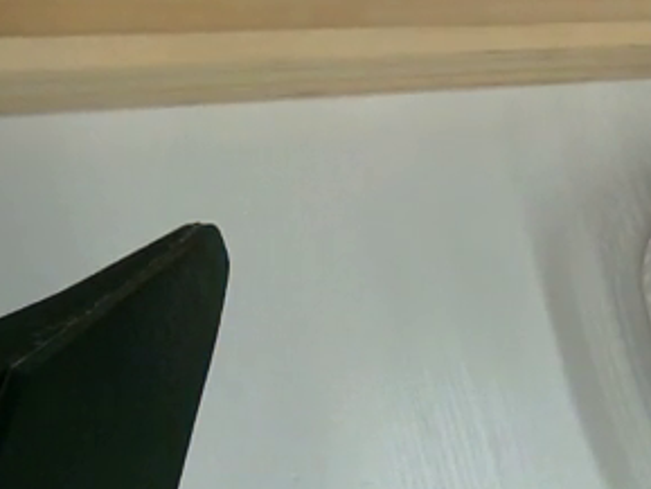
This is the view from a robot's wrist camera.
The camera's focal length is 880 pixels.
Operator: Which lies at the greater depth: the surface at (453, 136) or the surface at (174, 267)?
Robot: surface at (453, 136)
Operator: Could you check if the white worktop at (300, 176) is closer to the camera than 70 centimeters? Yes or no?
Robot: Yes.
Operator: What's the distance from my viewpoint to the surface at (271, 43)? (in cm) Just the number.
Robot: 41.3
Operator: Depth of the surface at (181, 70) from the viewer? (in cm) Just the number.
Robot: 40.7
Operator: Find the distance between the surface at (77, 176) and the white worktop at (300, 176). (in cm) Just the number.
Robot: 10.5
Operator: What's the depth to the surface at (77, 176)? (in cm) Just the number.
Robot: 42.7
